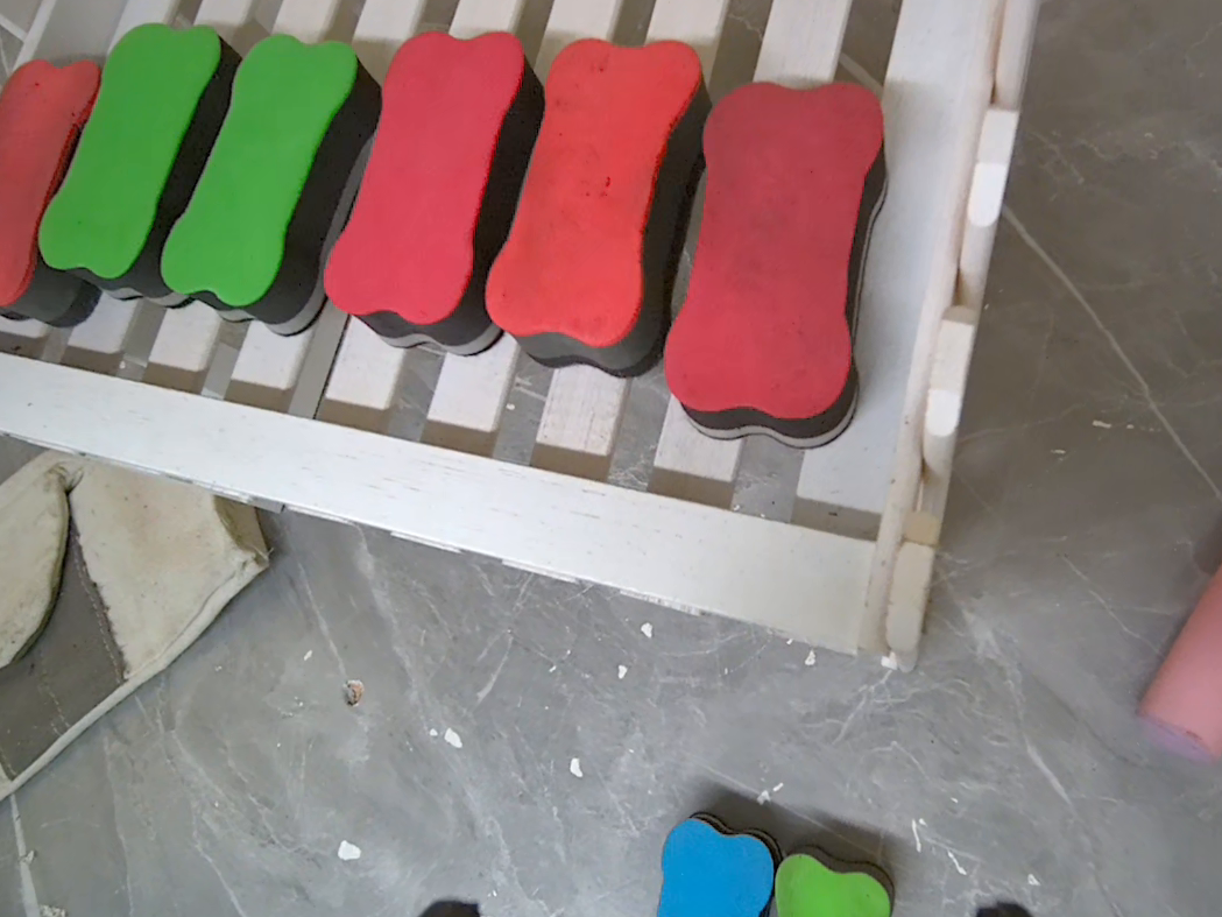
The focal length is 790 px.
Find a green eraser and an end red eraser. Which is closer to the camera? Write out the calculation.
Green eraser: pixel (831, 908), depth ≈ 25.5 cm
End red eraser: pixel (761, 368), depth ≈ 15.9 cm
Comparison: 15.9 < 25.5
Closer: end red eraser
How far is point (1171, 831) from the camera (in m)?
0.256
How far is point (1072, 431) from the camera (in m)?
0.289
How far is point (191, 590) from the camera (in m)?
0.349
